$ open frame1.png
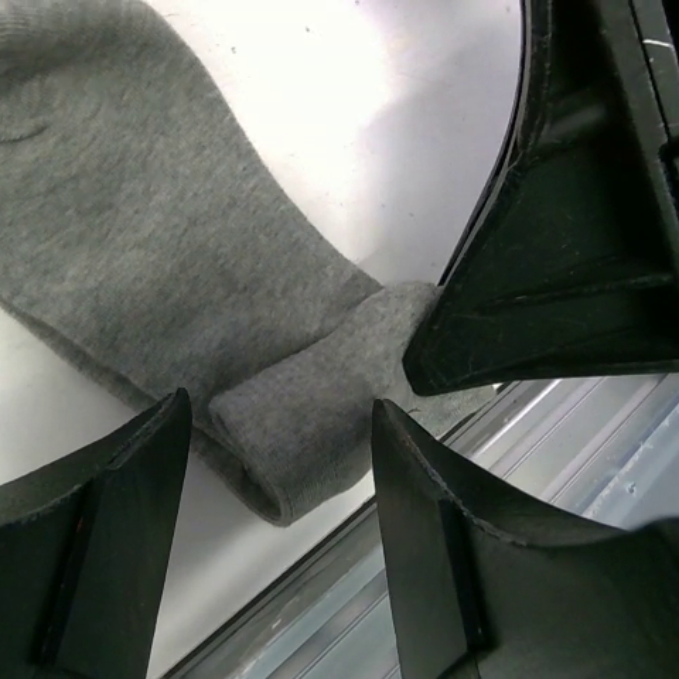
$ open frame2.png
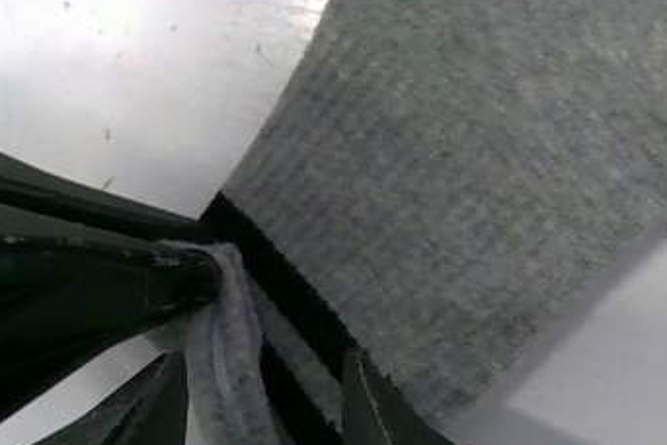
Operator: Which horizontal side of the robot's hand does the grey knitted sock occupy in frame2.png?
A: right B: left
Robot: A
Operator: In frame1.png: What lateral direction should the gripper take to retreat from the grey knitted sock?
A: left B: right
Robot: B
